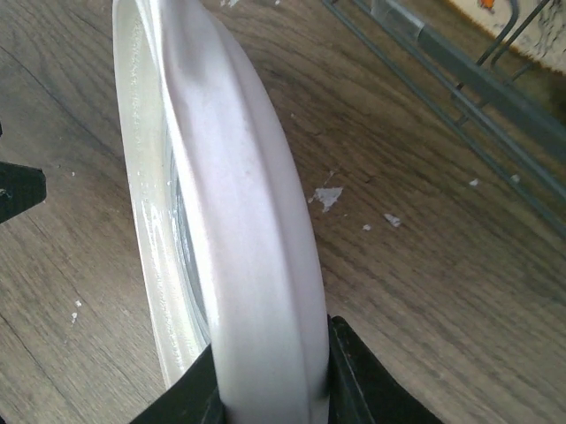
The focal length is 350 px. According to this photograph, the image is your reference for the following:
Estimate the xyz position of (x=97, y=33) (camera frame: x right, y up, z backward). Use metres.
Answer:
(-0.141, 0.138, -0.263)

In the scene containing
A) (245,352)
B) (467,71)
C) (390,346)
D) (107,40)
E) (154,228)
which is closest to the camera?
(245,352)

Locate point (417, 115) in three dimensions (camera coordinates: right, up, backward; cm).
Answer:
(8.7, 6.1, -21.8)

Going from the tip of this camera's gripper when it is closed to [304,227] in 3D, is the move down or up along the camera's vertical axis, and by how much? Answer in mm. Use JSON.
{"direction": "up", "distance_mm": 31}

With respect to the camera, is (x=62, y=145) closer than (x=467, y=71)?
No

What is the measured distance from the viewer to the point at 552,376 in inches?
7.38

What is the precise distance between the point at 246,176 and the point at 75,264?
22.7 centimetres

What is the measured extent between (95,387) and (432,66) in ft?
0.994

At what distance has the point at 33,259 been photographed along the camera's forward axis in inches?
9.63

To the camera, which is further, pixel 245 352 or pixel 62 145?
pixel 62 145

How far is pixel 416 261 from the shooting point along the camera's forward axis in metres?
0.206

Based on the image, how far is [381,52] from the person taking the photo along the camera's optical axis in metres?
0.227

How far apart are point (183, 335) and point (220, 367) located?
119mm

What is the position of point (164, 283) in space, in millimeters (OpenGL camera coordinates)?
(-60, -37, -176)

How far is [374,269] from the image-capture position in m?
0.209

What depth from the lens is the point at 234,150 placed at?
0.064 metres

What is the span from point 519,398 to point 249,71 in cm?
22.4

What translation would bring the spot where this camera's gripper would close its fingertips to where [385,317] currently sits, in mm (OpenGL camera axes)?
(60, -29, -109)

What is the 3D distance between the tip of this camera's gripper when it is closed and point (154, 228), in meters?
0.112

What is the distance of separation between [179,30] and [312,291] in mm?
59

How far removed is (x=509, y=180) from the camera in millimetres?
192

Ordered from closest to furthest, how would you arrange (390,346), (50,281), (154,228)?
1. (154,228)
2. (390,346)
3. (50,281)

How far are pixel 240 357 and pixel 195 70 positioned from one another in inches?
2.16

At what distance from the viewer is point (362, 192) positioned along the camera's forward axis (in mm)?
217

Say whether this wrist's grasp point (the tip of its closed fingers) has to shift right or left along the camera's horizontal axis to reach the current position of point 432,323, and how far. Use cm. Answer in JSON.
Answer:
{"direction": "right", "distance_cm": 8.7}

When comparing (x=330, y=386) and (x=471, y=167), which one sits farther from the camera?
(x=471, y=167)

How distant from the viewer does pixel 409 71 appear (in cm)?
22.3
